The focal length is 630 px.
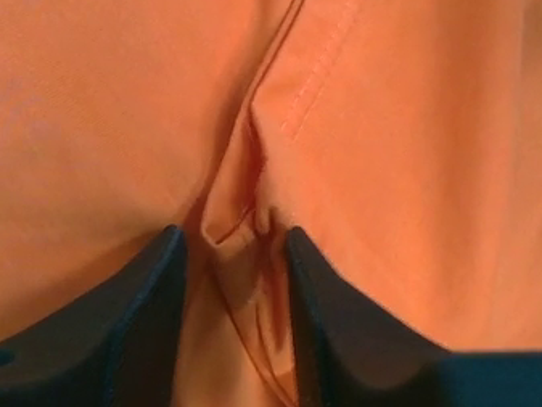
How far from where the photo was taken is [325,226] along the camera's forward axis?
170 millimetres

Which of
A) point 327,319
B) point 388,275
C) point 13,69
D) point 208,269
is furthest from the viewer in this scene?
point 388,275

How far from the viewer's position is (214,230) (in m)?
0.153

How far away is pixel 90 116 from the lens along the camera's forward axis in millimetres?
140

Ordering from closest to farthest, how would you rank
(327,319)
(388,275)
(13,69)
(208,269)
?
(327,319)
(13,69)
(208,269)
(388,275)

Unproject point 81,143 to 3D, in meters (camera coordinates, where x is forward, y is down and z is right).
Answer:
(0.139, -0.013, -0.042)

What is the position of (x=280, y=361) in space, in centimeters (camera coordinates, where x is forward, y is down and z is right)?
(16.4, 4.0, 0.2)

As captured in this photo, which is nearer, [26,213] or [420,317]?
[26,213]

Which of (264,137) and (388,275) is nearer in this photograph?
(264,137)

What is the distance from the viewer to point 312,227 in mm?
166

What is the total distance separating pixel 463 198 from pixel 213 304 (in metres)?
0.087

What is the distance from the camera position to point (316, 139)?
6.66 inches

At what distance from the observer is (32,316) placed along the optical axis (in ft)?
0.440

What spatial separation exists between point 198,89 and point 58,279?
56 mm

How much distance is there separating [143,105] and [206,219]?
1.22 inches

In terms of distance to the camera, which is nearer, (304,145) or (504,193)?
(304,145)

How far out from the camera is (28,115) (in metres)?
0.132

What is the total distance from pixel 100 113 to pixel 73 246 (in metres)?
0.030

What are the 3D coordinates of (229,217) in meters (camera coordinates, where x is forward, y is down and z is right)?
(0.154, 0.003, -0.010)

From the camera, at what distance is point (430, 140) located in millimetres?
190

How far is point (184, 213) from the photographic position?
15.2 cm

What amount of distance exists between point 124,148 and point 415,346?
88mm

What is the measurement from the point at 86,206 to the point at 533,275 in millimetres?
158
